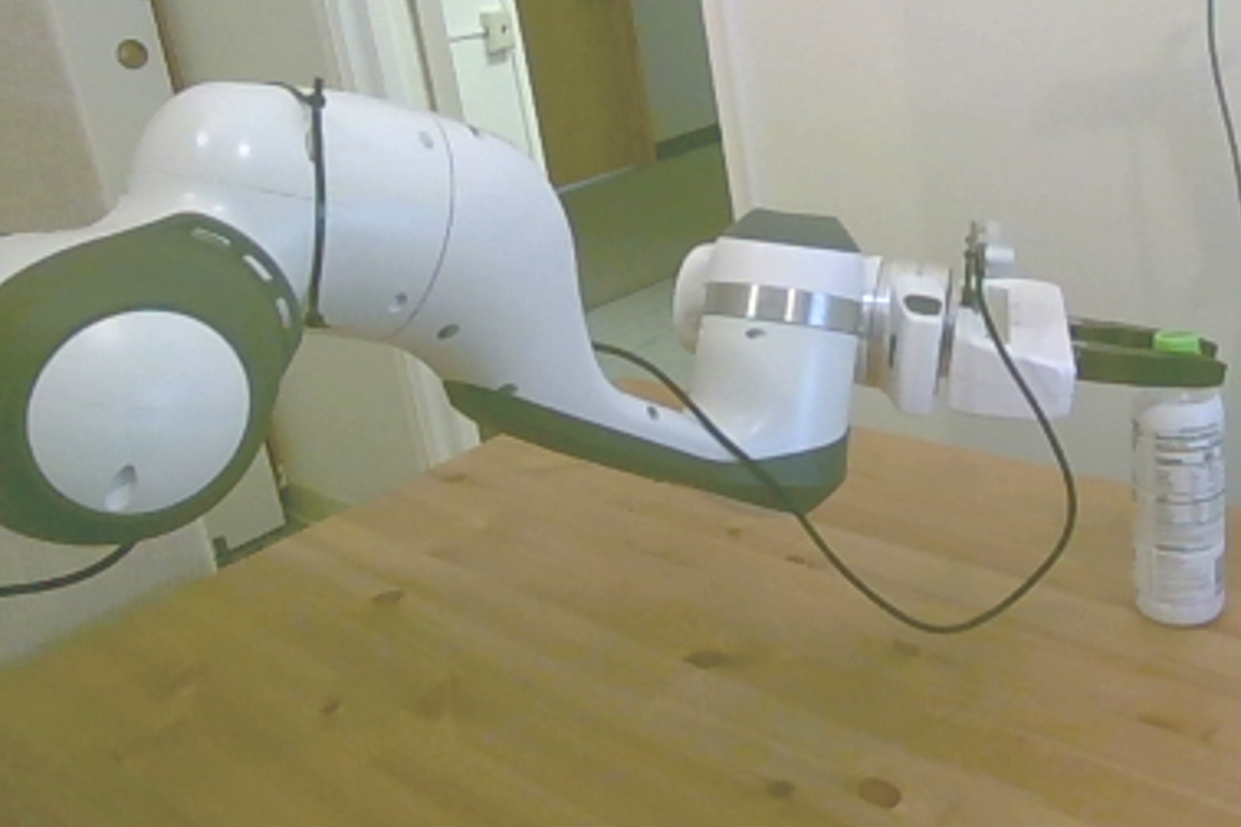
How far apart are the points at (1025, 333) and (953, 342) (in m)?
0.060
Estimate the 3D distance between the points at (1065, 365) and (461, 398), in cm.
33.9
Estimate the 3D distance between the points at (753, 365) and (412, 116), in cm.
23.6
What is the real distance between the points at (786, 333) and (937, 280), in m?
0.134
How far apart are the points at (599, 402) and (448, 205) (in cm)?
13.6
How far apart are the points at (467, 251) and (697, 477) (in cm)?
19.1
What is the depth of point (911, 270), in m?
0.835
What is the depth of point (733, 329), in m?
0.740
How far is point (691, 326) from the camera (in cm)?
83.9
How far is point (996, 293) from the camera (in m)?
0.901
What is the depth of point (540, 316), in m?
0.630
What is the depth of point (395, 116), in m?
0.618
